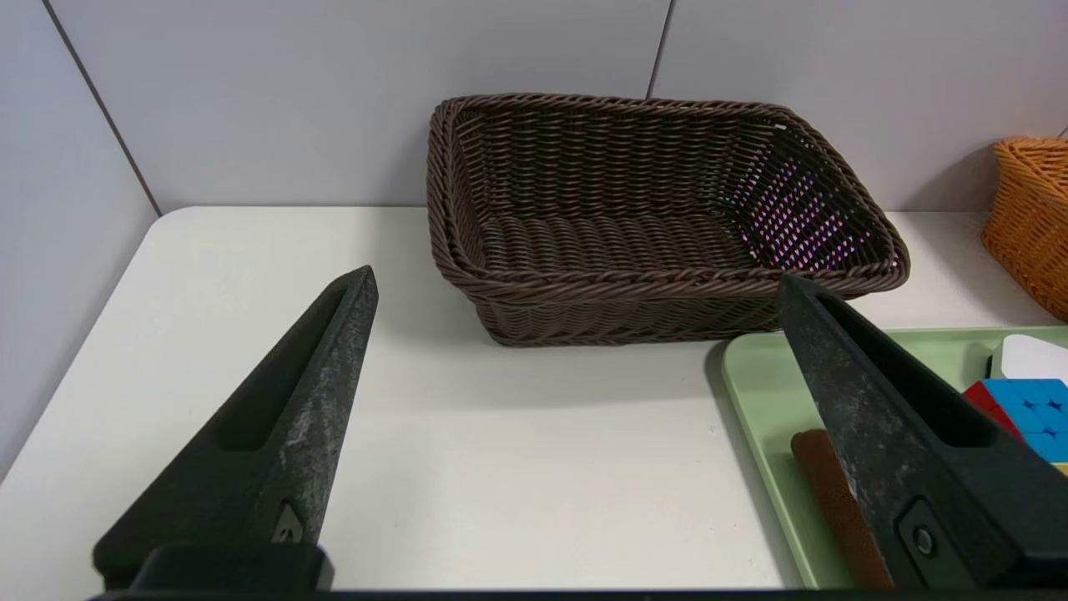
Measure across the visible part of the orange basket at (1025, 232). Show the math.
Real size ≈ 13.5 cm
Edges: (1025, 138), (1025, 288)
Size in the image = 288 − 138 = 150 px
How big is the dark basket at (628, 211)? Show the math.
Real size ≈ 29.6 cm
Edges: (430, 221), (884, 215)
Size in the image = √((884 − 430)² + (221 − 215)²) = 454 px
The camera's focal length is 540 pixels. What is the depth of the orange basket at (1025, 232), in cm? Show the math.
Distance from the camera = focal length × real size ÷ size in the image = 540 × 13.5 ÷ 150 = 48.6 cm
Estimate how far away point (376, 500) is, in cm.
30.0
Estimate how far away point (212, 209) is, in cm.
45.3
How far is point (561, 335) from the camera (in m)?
0.369
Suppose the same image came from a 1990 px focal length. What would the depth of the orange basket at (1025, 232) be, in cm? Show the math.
Distance from the camera = focal length × real size ÷ size in the image = 1990 × 13.5 ÷ 150 = 179.1 cm
